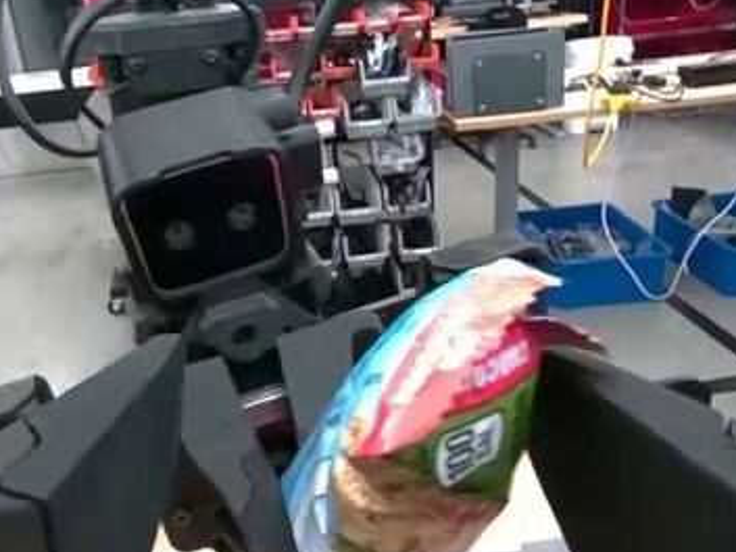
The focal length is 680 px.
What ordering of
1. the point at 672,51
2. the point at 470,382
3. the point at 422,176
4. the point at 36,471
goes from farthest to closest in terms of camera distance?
the point at 672,51 → the point at 422,176 → the point at 470,382 → the point at 36,471

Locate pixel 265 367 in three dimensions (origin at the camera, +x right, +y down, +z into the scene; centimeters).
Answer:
(-3.0, 2.7, 19.5)

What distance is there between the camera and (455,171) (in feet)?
13.239

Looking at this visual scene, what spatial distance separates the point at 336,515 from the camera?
10.7cm

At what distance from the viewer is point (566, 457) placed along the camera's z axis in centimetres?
9.5

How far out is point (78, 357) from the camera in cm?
240.4

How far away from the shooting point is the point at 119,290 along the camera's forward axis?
9.037 ft

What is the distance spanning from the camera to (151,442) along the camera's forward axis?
8.5 cm

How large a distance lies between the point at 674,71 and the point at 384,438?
8.969ft

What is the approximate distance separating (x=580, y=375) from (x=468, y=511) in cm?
2.9

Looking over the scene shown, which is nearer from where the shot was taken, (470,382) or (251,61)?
(470,382)

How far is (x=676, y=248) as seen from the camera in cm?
282.4

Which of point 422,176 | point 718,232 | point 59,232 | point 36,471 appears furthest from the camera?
point 59,232

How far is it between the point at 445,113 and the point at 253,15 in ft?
6.807

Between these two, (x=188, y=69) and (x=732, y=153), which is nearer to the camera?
(x=188, y=69)

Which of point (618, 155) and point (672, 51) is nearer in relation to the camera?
point (618, 155)

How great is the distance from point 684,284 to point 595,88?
914 millimetres

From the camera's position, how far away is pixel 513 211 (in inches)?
107.02

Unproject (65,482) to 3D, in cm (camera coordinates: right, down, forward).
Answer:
(-2.8, 1.9, 5.9)

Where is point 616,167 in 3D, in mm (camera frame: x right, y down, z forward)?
(1317, -589, 3795)

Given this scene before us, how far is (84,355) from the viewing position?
7.936ft

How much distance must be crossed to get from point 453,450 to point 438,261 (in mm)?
106

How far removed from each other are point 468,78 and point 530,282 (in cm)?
220.0
